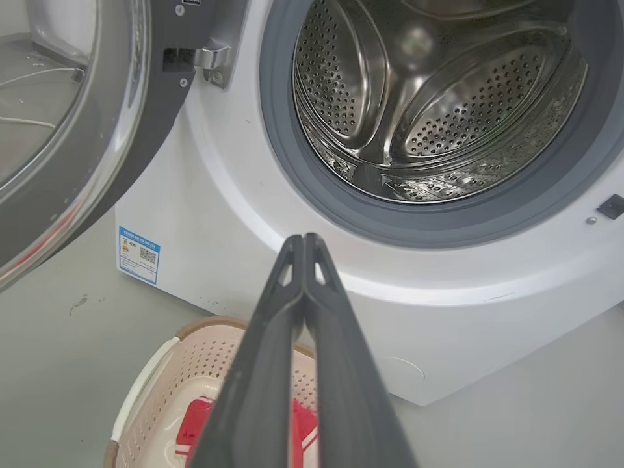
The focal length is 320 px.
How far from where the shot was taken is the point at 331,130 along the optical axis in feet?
2.394

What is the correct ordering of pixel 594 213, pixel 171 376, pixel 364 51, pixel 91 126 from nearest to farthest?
pixel 91 126, pixel 594 213, pixel 171 376, pixel 364 51

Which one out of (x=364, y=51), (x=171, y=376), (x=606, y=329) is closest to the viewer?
(x=171, y=376)

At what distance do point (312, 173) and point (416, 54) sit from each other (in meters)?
0.405

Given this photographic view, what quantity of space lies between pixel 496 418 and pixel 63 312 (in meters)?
0.837

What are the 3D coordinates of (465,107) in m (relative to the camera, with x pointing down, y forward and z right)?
(-0.259, 0.649, 0.313)

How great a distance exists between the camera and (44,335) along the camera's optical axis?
1.534 ft

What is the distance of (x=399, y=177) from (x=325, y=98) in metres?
0.238

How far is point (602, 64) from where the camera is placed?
27.1cm

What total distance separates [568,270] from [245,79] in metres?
0.405

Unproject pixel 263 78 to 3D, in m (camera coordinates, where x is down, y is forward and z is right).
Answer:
(-0.154, 0.313, -0.048)

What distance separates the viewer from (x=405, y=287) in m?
0.435

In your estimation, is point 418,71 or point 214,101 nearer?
point 214,101

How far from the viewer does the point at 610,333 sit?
1.067 meters

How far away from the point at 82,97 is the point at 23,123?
59mm

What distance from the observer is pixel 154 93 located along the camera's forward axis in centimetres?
25.3

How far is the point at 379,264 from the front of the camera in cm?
42.7

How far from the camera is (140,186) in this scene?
0.412 m

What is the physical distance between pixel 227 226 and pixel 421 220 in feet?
0.814

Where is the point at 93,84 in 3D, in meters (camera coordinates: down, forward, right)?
(-0.083, 0.173, -0.121)

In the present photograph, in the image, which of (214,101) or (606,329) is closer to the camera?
(214,101)

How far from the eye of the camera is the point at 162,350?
36.1cm

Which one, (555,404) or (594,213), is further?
(555,404)
